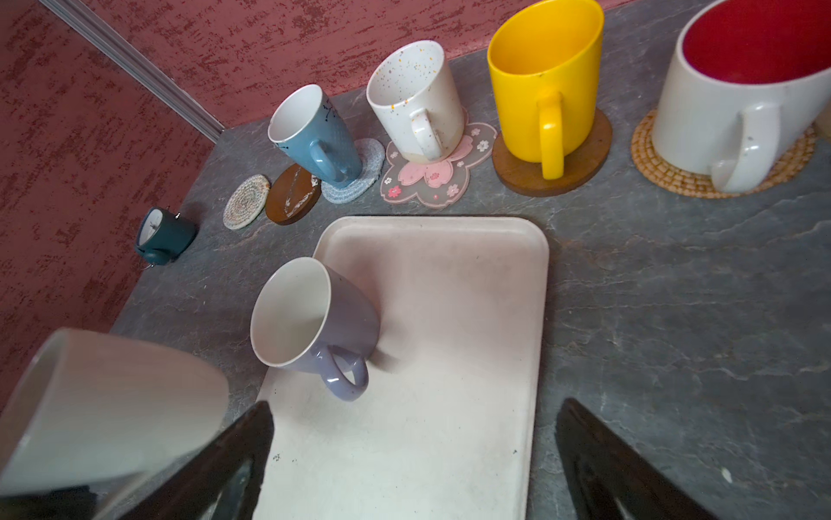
Since the brown disc coaster located at [520, 176] won't move, the handle located at [347, 391] must go to the right in the image to meet it.
the on-screen vertical direction for getting the tray located at [422, 450] to the plain white cup located at [428, 116] is up
Best lateral move for the gripper to clear the plain white cup located at [428, 116]: left.
Seen from the camera, the offset of the brown disc coaster located at [520, 176] from the tray located at [422, 450] is 4.0 in right, 8.7 in up and 2.2 in forward.
The way the handle located at [347, 391] must go, vertically in the frame, to land at the brown disc coaster located at [520, 176] is up.
